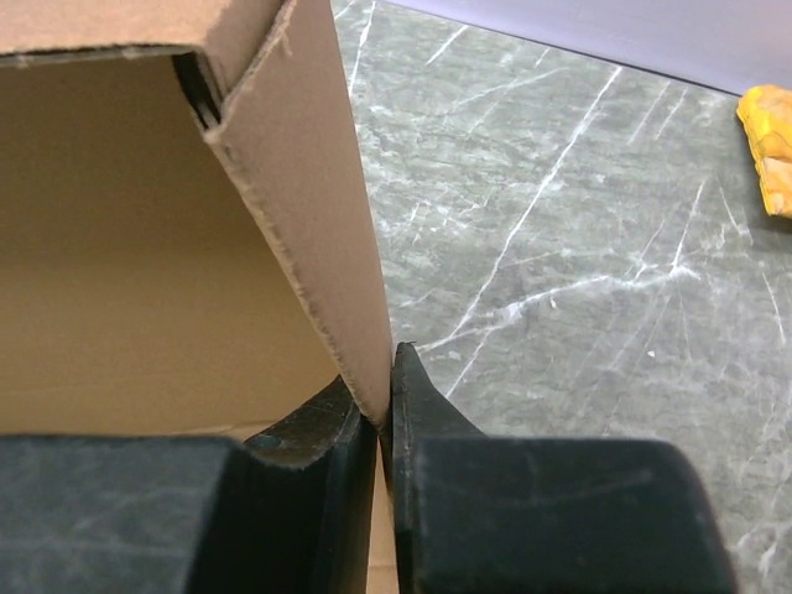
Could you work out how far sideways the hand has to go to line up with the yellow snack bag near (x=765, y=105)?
right 305 mm
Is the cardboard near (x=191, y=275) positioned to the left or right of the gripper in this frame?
left
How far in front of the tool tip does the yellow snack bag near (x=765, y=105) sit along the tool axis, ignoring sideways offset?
301 mm
